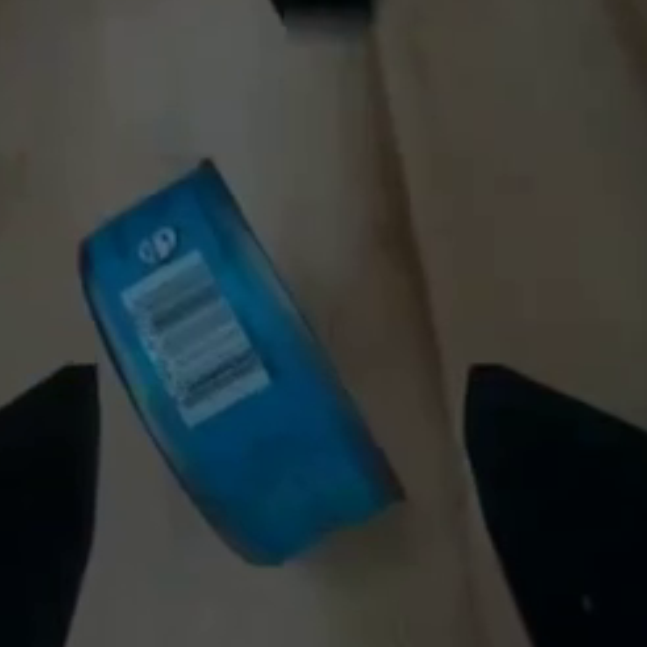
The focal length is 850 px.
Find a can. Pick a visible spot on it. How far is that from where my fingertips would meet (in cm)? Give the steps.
Where the fingertips would meet: at (285, 398), depth ~ 10.9 cm
Can: at (232, 406), depth ~ 14.8 cm
Ahead = object depth - fingertip depth = 14.8 - 10.9 = 3.9 cm
Right of the fingertips ~ -0.5 cm
Down from the fingertips ~ 0.8 cm
Straight-line distance = sqrt(ahead**2 + right**2 + down**2) = sqrt(3.9**2 + (-0.5)**2 + 0.8**2) = 4.0 cm
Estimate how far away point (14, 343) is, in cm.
25.7
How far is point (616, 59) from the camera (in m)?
0.244
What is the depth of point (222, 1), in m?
0.292
